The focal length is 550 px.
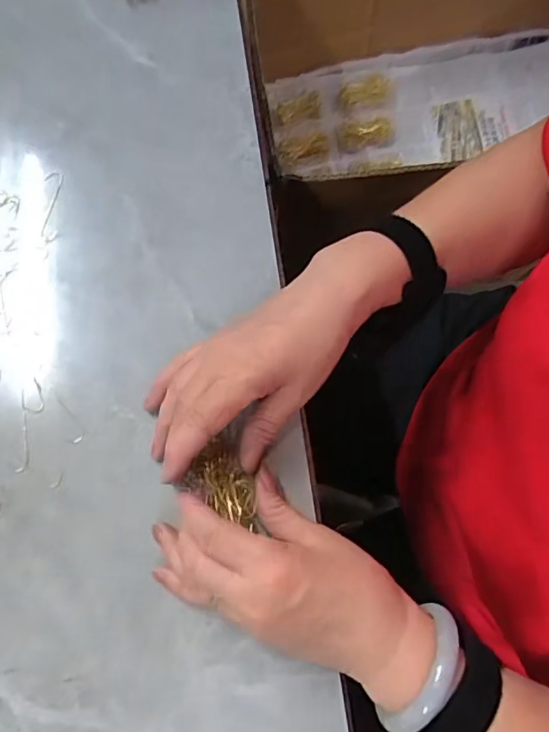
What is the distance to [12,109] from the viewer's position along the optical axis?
0.457 m

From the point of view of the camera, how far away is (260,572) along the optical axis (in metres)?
0.279

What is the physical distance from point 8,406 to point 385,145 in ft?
2.140

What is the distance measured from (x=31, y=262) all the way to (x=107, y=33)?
0.232 metres

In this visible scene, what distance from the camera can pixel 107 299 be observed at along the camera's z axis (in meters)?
0.398

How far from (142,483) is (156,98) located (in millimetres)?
313

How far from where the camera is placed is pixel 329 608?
27.9 centimetres

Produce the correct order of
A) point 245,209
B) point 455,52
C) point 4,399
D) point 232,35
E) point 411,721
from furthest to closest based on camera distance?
point 455,52 > point 232,35 > point 245,209 > point 4,399 > point 411,721

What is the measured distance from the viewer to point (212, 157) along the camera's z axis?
432mm

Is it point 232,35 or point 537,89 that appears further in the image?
point 537,89

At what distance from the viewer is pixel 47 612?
0.333 m

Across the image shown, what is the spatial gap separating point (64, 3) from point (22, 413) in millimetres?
382

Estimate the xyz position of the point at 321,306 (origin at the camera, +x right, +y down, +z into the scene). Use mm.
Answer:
(28, -35, 321)

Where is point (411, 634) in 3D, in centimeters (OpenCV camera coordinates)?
(7.1, 13.9, 29.0)

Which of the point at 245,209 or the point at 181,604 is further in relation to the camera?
the point at 245,209

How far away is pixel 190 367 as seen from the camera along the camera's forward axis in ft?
1.107

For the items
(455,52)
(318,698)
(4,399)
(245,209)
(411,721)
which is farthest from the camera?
(455,52)

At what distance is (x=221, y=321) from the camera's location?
15.26 inches

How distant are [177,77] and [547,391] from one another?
1.240ft

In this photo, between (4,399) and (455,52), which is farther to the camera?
(455,52)

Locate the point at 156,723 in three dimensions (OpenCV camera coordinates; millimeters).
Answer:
(-68, 203, 315)

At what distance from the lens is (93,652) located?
0.326 meters

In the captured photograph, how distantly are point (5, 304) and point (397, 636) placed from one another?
0.338 meters
